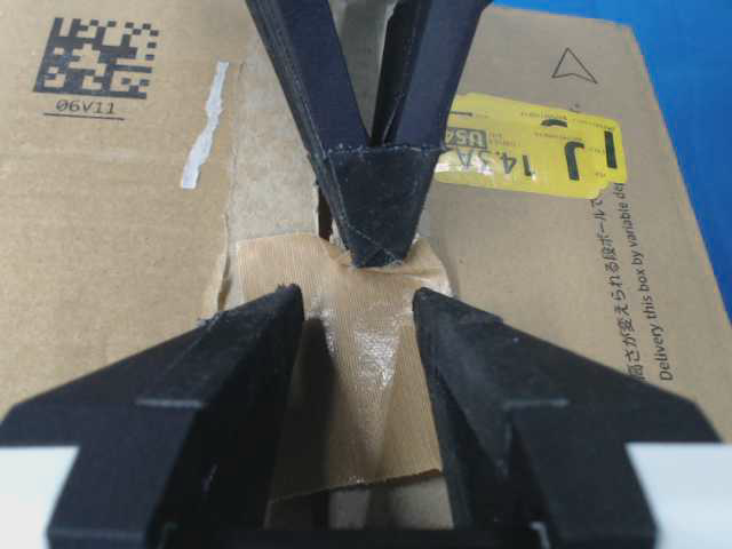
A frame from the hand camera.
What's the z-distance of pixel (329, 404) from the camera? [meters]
0.161 m
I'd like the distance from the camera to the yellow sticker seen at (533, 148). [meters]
0.206 m
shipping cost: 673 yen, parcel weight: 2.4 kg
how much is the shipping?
673 yen
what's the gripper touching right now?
a piece of brown tape
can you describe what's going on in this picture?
a black gripper is reaching down to a cardboard box and its tip is at the edge of some tape over the seam. the box has printed text, a square code and a yellow label on it. a bit of blue shows past the box's edge.
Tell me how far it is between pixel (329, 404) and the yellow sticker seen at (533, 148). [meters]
0.096 m
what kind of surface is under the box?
the box seems to be on a bright blue surface.
